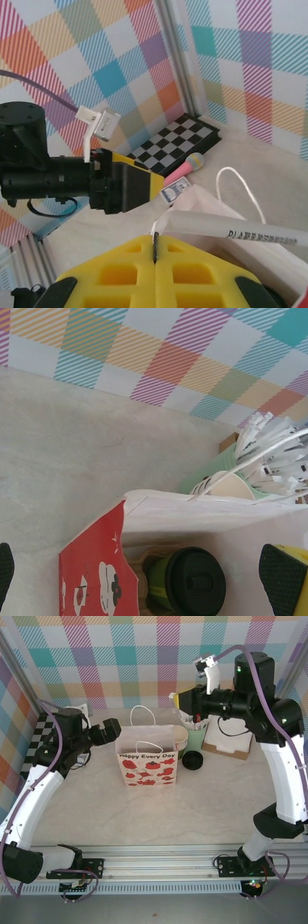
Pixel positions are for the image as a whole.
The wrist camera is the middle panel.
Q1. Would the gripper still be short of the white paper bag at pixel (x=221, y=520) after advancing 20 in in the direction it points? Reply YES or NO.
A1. NO.

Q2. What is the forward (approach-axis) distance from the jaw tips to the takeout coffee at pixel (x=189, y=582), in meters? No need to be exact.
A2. Roughly 0.15 m.

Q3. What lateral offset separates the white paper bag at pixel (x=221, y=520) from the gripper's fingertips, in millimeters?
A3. Right by 101 mm.

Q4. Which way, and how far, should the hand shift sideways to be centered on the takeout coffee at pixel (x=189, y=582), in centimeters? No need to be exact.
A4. Right by 7 cm.

